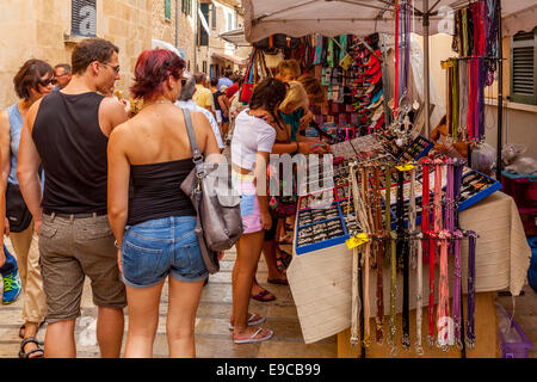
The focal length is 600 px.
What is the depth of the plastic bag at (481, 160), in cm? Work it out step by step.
Opposite edges: (485, 142), (485, 174)
Physical size: about 27.3 cm
Apparent size = 174 - 142 = 32 px
Distance = focal length * physical size / apparent size = 600 * 27.3 / 32 = 511.9 cm
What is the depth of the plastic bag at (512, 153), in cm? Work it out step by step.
Opposite edges: (502, 151), (525, 151)
Physical size: about 23.0 cm
Apparent size = 525 - 502 = 23 px
Distance = focal length * physical size / apparent size = 600 * 23.0 / 23 = 600.0 cm
